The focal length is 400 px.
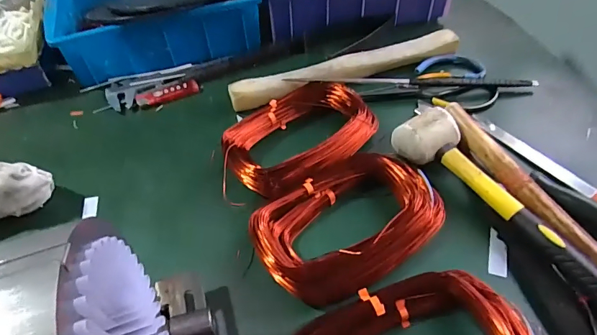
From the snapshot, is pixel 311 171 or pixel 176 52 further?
pixel 176 52

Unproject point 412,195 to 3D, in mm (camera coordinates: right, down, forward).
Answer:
(111, 27, 393)

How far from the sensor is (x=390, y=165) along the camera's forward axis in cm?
39.8

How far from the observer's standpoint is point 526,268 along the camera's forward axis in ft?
1.19

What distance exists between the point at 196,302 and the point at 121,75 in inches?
15.49

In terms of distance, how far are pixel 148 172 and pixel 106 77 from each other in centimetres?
19.5

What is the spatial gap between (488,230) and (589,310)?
102 mm

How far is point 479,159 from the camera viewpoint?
43.4cm

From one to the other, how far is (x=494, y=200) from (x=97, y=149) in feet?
1.53

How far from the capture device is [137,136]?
528 millimetres

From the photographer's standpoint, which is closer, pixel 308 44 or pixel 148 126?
pixel 148 126

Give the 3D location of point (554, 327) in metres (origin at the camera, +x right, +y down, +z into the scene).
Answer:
(0.213, 0.133, 0.337)

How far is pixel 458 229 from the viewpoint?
0.41 m

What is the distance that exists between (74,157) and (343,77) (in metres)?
0.36

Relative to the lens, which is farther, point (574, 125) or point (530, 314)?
point (574, 125)

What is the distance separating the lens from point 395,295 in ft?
1.12

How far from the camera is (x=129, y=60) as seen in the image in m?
0.58

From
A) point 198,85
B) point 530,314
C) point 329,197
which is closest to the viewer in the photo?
point 530,314

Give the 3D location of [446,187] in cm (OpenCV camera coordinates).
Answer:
(16.4, 2.2, 45.0)

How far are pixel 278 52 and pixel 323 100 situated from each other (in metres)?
0.17

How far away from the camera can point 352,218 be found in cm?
42.3

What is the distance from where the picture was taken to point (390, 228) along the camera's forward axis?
1.212 feet

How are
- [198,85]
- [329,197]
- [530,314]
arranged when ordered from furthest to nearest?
[198,85] → [329,197] → [530,314]
